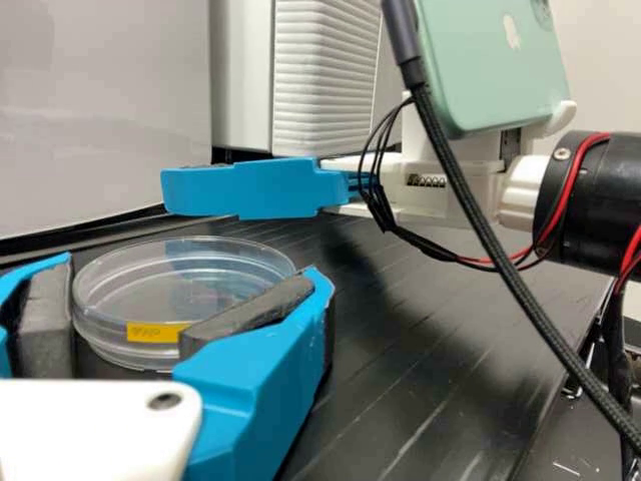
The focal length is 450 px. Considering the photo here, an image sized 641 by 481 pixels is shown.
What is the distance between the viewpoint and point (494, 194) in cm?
23.5

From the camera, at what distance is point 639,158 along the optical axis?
19.3cm

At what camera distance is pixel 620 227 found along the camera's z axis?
194 mm

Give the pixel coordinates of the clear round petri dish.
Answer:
(181, 282)

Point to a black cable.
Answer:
(481,225)

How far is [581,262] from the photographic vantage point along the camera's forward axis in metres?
0.21

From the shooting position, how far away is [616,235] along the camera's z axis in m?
0.20

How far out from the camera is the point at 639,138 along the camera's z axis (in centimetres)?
20.0
